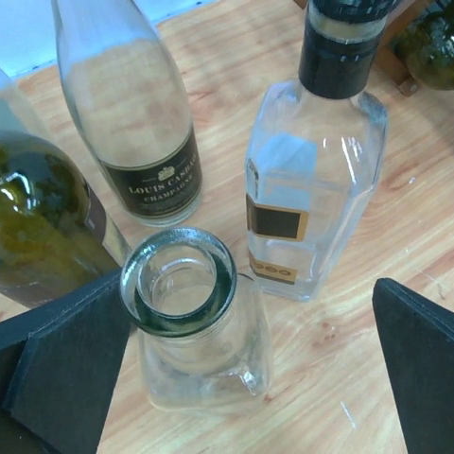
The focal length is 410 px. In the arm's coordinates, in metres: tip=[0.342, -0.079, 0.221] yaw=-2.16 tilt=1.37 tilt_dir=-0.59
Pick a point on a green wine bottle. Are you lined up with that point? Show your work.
Green wine bottle: at (442, 43)
Spot straight below the gripper: (262, 376)
Gap right in the image ~ 0.164 m
Gap up in the image ~ 0.277 m
Image right, in the arm's axes = (cos(yaw), sin(yaw)) = (cos(-2.16), sin(-2.16)) = (-0.556, -0.831)
Image up, in the arm's axes = (-sin(yaw), cos(yaw)) = (0.831, -0.556)
Move = gap right * image right + gap up * image up = 0.164 * (-0.556, -0.831) + 0.277 * (0.831, -0.556) = (0.139, -0.290) m
New position = tip + move = (0.342, -0.079) + (0.139, -0.290) = (0.481, -0.369) m
Length of the move = sqrt(0.139**2 + (-0.290)**2) = 0.322 m
Lined up (within 0.02 m)? 0.322 >= 0.02, so no
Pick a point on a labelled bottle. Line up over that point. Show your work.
Labelled bottle: at (124, 92)
Spot straight below the gripper: (262, 376)
Gap right in the image ~ -0.083 m
Gap up in the image ~ 0.139 m
Image right, in the arm's axes = (cos(yaw), sin(yaw)) = (cos(-2.16), sin(-2.16)) = (-0.556, -0.831)
Image up, in the arm's axes = (-sin(yaw), cos(yaw)) = (0.831, -0.556)
Move = gap right * image right + gap up * image up = -0.083 * (-0.556, -0.831) + 0.139 * (0.831, -0.556) = (0.162, -0.008) m
New position = tip + move = (0.342, -0.079) + (0.162, -0.008) = (0.504, -0.087) m
Length of the move = sqrt(0.162**2 + (-0.008)**2) = 0.162 m
Lined up already (within 0.02 m)? 0.162 >= 0.02, so no
